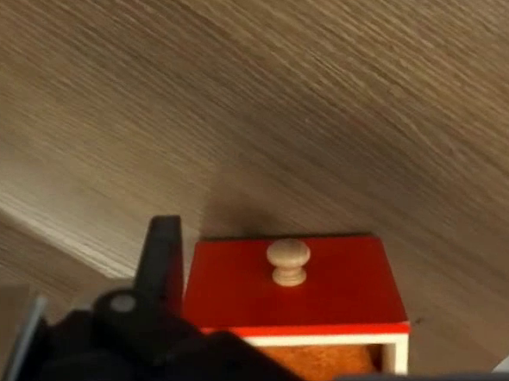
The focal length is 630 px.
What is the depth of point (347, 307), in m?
0.300
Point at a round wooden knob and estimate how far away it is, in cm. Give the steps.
Pixel: (289, 253)
Endpoints: (288, 239), (288, 285)
Apparent size = 285 - 239 = 46 px
True size ≈ 2.6 cm
Distance = focal length * true size / apparent size = 630 * 2.6 / 46 = 35.6 cm
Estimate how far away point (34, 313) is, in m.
0.110
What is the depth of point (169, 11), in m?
0.346
